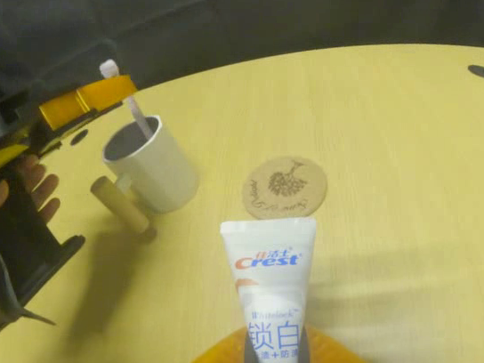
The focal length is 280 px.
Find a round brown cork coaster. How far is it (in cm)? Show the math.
Pixel: (286, 184)
Endpoints: (243, 187), (326, 187)
Size in the image = 326 − 243 = 83 px
True size ≈ 9.5 cm
Distance = focal length × true size / size in the image = 280 × 9.5 / 83 = 32.0 cm
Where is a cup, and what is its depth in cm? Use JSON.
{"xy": [149, 162], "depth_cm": 26.9}
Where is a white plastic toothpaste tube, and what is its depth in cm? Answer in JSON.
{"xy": [267, 244], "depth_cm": 12.8}
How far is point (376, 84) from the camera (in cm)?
41.1
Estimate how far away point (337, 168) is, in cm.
31.9
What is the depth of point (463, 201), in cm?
25.4
